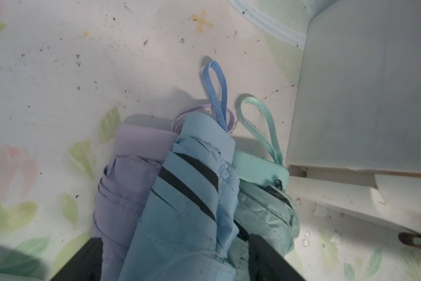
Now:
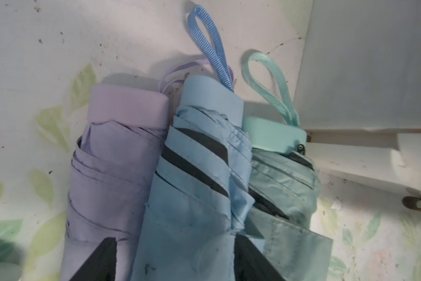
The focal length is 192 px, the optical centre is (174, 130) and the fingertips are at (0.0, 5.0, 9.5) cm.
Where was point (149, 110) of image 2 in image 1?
[163, 145]
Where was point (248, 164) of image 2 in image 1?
[235, 196]
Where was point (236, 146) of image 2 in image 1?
[226, 178]
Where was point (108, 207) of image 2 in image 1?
[127, 229]
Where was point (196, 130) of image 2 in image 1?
[192, 156]
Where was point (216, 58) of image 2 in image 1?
[218, 102]
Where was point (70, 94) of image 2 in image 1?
[98, 130]
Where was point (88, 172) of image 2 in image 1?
[112, 197]
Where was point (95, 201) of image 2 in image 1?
[117, 223]
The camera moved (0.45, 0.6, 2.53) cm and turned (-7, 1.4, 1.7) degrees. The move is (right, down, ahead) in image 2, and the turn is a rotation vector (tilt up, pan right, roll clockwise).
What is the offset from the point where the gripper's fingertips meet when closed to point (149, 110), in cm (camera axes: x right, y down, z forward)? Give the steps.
Same point in image 1: (163, 145)
Lens distortion: small, but non-square pixels can throw off triangulation
Depth by eye: about 12.6 cm
Right of the camera = (x - centre x) * depth / focal length = (149 - 174) * 12.6 / 192 = -1.6 cm
Down from the camera = (y - centre y) * depth / focal length = (110 - 130) * 12.6 / 192 = -1.3 cm
From the fingertips = (right, down, depth) - fingertips = (-1.6, -1.3, 12.6) - (0.0, 5.0, 9.5) = (-1.6, -6.3, 3.1) cm
If I closed now, would that point be between the fingertips? no
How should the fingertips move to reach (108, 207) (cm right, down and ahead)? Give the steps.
Same point in image 1: (127, 229)
Lens distortion: small
Corrected for the turn = (127, 229) rotated by (7, -1.4, -1.7) degrees = (127, 203)
Parallax in x = 127 - 108 = 19 px
Pixels from centre = 127 - 174 = -47 px
Depth = (focal length * move right - pixels from centre * move ahead) / parallax = (192 * 0.45 - (-47) * 2.53) / 19 = (86.4 - (-118.91)) / 19 = 205.31 / 19 = 10.8 cm
Right of the camera: about -3.7 cm
Down from the camera: about 4.1 cm
From the fingertips = (right, down, depth) - fingertips = (-3.7, 4.1, 10.8) - (0.0, 5.0, 9.5) = (-3.7, -0.9, 1.3) cm
If I closed now, would that point be between the fingertips? no
